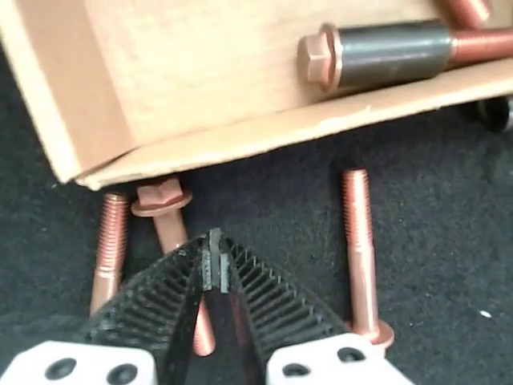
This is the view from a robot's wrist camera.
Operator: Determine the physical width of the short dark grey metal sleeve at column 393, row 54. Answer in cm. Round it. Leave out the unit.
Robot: 2
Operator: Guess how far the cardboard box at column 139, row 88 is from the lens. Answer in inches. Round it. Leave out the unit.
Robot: 5
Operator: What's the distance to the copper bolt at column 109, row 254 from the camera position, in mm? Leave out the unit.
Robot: 140
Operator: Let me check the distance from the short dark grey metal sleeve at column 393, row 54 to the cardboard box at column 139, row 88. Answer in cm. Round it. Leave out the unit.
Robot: 9
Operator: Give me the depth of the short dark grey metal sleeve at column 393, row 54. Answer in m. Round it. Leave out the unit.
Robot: 0.12
